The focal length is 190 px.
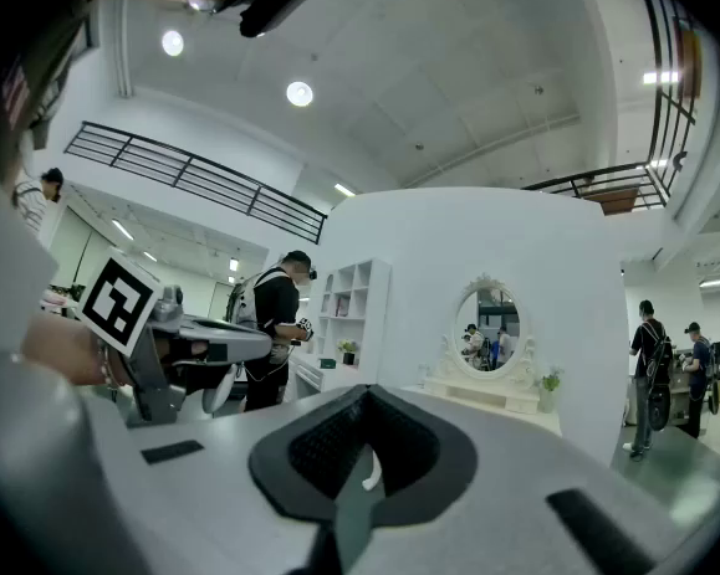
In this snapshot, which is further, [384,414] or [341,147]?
[341,147]

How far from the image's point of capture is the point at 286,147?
3.976 metres

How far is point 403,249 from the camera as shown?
2.006 m

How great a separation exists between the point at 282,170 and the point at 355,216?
2615 millimetres

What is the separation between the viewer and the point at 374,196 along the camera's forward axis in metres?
2.877

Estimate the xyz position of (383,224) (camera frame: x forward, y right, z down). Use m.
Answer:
(2.462, 0.315, -0.861)

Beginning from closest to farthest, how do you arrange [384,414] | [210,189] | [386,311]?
[384,414] → [386,311] → [210,189]

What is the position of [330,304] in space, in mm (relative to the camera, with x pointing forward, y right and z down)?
(2407, -388, 224)

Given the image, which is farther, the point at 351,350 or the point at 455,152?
the point at 455,152

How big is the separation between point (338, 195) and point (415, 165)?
242.3cm

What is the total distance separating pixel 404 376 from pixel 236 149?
5.509 metres

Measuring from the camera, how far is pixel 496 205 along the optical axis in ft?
4.156

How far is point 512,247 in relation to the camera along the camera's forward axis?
1096 millimetres

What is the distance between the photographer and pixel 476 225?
1376 mm

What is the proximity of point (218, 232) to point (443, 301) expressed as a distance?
401.0cm

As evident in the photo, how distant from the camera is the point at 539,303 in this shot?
34.36 inches

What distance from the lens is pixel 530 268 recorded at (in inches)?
38.02

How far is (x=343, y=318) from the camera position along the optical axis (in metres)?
2.092

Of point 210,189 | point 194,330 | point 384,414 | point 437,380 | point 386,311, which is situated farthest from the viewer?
point 210,189

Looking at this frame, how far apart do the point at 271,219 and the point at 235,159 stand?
5.764 feet

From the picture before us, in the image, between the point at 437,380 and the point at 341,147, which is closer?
the point at 437,380

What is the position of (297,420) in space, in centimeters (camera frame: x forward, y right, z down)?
(6.6, -2.6, 5.5)

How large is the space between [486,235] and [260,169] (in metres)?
4.760
